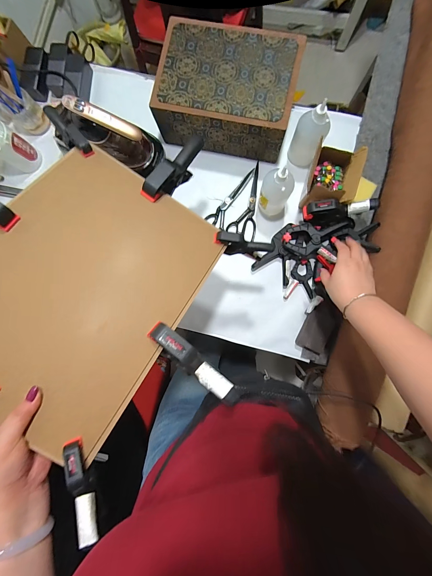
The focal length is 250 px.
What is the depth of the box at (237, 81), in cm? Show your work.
Edge pixels: (156, 74), (292, 101)
Real size: about 36.3 cm
Size in pixels = sqrt((292 - 156)^2 + (101 - 74)^2) = 139 px
Depth = focal length * real size / size in pixels = 250 * 36.3 / 139 = 65.3 cm
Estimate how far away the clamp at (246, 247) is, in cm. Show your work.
Edge pixels: (214, 240), (273, 250)
Real size: about 11.1 cm
Size in pixels = sqrt((273 - 214)^2 + (250 - 240)^2) = 60 px
Depth = focal length * real size / size in pixels = 250 * 11.1 / 60 = 46.2 cm
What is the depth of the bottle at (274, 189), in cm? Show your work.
Edge pixels: (286, 167), (263, 215)
Real size: about 13.5 cm
Size in pixels = sqrt((286 - 263)^2 + (215 - 167)^2) = 53 px
Depth = focal length * real size / size in pixels = 250 * 13.5 / 53 = 63.7 cm
